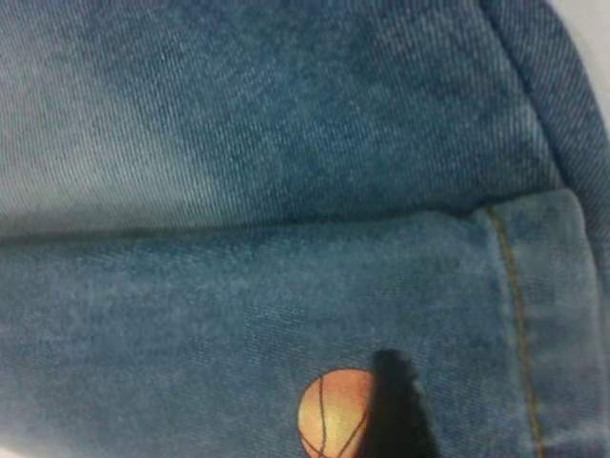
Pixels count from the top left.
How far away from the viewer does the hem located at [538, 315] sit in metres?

0.173

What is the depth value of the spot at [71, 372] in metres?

0.180

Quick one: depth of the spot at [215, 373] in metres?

0.178

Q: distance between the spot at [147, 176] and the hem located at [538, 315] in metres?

0.122

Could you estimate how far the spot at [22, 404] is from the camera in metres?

0.181

